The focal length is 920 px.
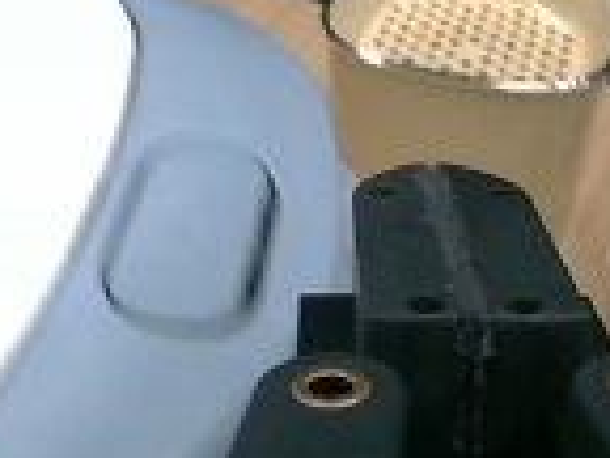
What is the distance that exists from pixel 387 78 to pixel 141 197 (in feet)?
0.955

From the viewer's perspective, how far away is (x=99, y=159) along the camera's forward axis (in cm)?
14.4

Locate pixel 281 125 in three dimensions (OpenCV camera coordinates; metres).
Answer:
(-0.004, -0.018, 0.163)

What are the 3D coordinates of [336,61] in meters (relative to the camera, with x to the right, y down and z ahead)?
(0.016, -0.078, 0.436)

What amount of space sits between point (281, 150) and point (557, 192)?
333 millimetres

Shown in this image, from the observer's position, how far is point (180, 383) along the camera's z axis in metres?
0.113

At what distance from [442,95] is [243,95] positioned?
0.256m

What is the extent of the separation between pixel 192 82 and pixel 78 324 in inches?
2.32

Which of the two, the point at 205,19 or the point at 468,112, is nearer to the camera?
the point at 205,19

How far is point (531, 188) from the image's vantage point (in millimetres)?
444

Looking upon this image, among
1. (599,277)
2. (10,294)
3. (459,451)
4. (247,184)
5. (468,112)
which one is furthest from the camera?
(599,277)

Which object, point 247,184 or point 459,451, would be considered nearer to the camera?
point 459,451

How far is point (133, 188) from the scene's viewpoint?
0.462 feet

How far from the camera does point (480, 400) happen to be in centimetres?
8.6

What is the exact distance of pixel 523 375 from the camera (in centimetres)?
8.5

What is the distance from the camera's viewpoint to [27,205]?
13.6 centimetres

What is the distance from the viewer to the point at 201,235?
0.135 metres

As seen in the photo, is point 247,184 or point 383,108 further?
point 383,108

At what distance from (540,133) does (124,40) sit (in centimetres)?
28.6

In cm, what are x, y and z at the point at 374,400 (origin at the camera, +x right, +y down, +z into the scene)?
(0.6, 1.4, 7.5)

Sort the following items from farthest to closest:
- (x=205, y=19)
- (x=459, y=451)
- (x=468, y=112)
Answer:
(x=468, y=112) > (x=205, y=19) > (x=459, y=451)

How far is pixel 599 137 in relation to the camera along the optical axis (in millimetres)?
592
